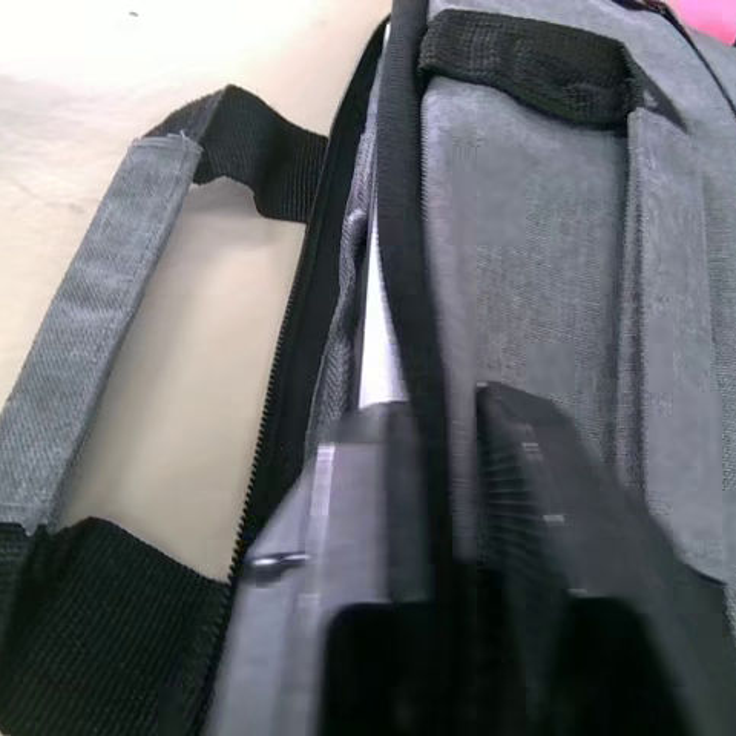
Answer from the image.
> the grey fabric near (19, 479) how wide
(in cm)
1.5 cm
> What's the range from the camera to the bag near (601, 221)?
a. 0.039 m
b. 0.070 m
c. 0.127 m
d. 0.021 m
c
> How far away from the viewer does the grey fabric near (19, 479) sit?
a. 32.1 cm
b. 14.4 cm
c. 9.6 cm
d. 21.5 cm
c
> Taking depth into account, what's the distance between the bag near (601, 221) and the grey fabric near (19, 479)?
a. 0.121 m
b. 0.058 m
a
